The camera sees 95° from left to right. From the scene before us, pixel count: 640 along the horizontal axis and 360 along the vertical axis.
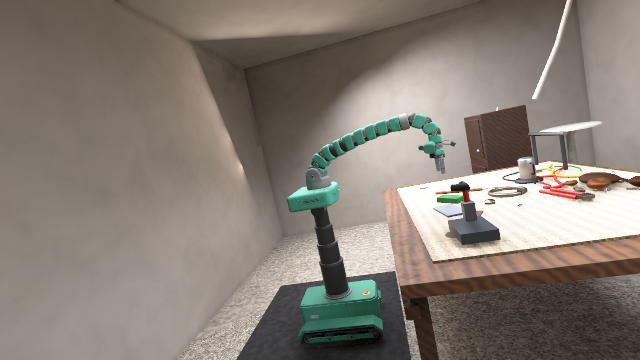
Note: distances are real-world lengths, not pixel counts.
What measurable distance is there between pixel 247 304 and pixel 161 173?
4.449 ft

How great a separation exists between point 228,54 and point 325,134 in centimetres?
162.8

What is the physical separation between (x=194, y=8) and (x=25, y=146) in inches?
67.42

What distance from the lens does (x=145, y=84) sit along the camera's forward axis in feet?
7.592

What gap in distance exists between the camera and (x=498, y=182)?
206.3 centimetres

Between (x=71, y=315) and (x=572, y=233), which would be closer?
(x=572, y=233)

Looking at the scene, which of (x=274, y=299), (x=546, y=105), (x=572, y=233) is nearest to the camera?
(x=572, y=233)

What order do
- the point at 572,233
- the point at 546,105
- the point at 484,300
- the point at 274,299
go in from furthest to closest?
the point at 546,105 → the point at 274,299 → the point at 484,300 → the point at 572,233

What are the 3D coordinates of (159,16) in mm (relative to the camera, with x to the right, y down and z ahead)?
(-1359, -1384, 2508)

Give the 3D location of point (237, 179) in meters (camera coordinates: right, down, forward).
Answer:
(-0.977, -0.006, 3.510)

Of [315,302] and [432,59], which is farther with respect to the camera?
[432,59]

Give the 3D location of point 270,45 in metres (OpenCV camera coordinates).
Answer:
(-0.614, -1.669, 3.677)

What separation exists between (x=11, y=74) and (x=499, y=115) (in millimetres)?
3455

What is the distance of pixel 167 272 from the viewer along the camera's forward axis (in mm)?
2163

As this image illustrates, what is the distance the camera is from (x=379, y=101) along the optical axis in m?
4.094

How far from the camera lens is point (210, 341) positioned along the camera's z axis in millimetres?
2209

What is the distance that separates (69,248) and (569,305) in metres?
2.825

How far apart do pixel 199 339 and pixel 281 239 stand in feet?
7.582

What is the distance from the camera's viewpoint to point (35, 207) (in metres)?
1.425

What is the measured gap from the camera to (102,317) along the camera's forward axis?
1637mm

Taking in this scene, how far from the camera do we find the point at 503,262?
39.28 inches

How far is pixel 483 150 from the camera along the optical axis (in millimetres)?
2886
